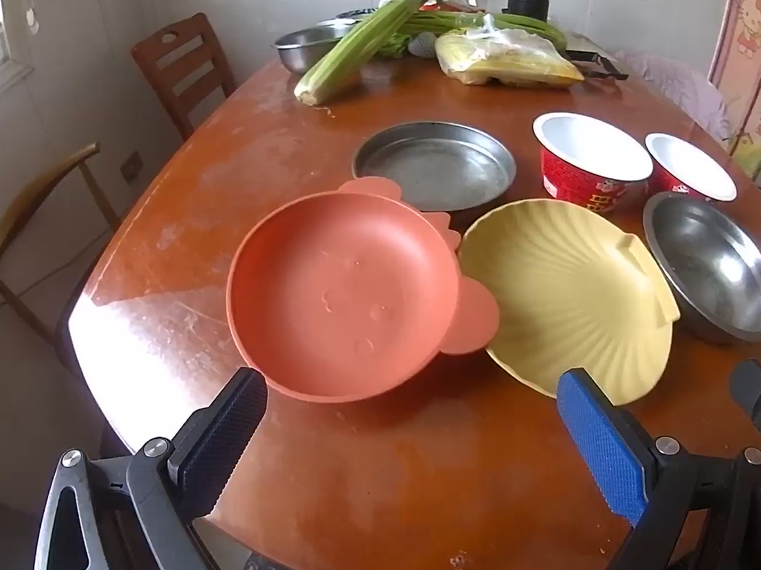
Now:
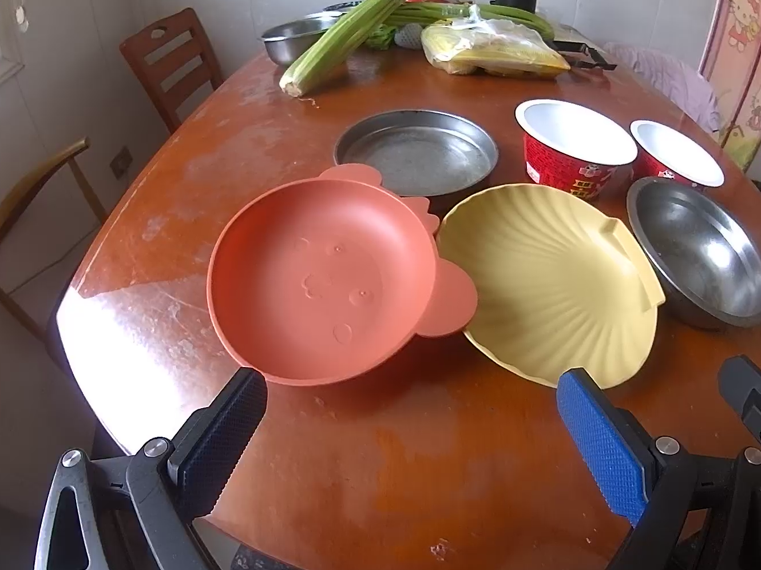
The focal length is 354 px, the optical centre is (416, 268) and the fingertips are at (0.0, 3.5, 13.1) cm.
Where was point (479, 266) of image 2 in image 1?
[499, 282]
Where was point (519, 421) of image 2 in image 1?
[538, 434]
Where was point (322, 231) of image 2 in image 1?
[342, 244]
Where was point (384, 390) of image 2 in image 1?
[406, 405]
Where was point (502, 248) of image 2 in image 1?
[522, 264]
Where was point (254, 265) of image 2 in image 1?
[273, 277]
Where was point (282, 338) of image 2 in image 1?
[303, 353]
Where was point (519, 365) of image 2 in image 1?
[538, 380]
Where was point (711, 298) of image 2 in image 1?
[723, 313]
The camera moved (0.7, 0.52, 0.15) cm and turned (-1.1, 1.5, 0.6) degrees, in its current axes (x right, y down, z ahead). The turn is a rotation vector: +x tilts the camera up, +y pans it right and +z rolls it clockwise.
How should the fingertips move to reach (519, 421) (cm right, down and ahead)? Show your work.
Match in image 1: (538, 434)
Lens distortion: too large to triangulate
Estimated depth ≈ 16.4 cm
Right of the camera ≈ 5.3 cm
Down from the camera ≈ 7.8 cm
From the fingertips = (right, down, depth) - fingertips = (5.3, 7.8, 16.4) - (0.0, 3.5, 13.1) = (5.3, 4.3, 3.3) cm
Between the fingers? no
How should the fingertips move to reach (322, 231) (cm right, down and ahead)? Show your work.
Match in image 1: (342, 244)
Lens distortion: too large to triangulate
Estimated depth ≈ 23.9 cm
Right of the camera ≈ -6.5 cm
Down from the camera ≈ -2.6 cm
From the fingertips = (right, down, depth) - fingertips = (-6.5, -2.6, 23.9) - (0.0, 3.5, 13.1) = (-6.5, -6.1, 10.8) cm
Between the fingers? no
